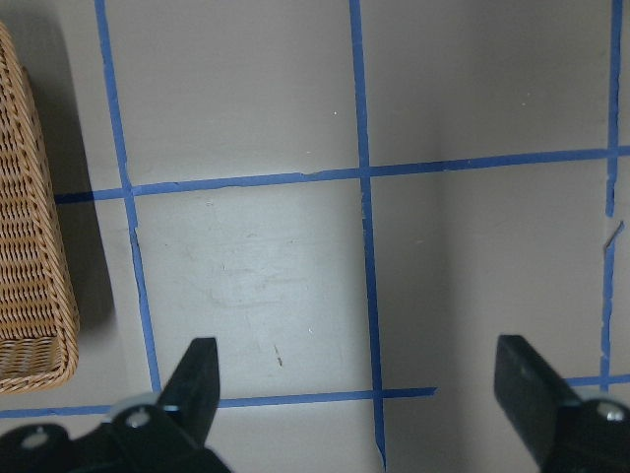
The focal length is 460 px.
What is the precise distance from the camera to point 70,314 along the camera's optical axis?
43.9cm

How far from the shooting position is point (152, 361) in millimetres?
502

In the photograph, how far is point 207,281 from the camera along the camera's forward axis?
0.48m

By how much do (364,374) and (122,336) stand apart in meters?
0.27

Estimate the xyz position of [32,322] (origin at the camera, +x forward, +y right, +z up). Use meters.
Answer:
(0.479, -0.303, -0.092)

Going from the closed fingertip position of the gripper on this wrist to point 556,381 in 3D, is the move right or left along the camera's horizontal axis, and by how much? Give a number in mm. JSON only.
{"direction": "right", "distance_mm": 46}

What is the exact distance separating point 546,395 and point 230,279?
1.319ft

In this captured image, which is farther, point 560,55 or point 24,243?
point 24,243

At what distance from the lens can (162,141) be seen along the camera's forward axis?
0.46 meters

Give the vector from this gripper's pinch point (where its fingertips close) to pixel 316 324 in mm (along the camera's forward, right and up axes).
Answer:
(330, -19, -57)

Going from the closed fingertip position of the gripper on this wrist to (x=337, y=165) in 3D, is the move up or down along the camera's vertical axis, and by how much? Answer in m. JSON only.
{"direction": "up", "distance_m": 0.108}

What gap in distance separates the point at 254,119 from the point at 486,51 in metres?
0.23

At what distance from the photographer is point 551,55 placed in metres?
0.43

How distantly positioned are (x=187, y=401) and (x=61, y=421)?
20.12 inches

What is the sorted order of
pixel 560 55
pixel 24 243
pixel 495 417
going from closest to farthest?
pixel 560 55, pixel 24 243, pixel 495 417

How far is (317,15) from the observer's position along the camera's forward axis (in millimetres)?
433

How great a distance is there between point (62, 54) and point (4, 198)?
15.3 cm

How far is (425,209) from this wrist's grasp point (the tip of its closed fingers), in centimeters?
32.4

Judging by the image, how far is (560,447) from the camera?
8.0 cm

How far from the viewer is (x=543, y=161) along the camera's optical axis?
1.476 feet

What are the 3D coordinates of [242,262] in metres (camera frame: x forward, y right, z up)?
(0.479, -0.084, -0.029)

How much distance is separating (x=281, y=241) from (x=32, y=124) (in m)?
0.26

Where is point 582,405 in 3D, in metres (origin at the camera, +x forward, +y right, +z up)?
(0.105, 0.059, -0.039)

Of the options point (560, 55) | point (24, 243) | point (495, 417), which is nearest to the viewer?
point (560, 55)

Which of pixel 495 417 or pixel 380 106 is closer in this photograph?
pixel 380 106

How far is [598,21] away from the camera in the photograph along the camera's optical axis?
0.43 m

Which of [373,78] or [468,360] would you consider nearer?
[373,78]
